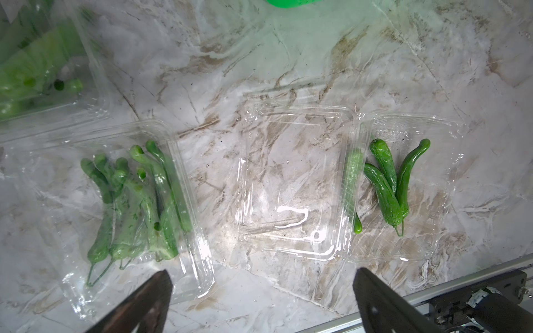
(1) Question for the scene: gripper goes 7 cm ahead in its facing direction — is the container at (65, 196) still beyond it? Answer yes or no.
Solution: yes
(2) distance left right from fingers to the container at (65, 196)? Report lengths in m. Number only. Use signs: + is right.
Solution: -0.229
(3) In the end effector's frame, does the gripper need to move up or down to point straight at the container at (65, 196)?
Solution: down
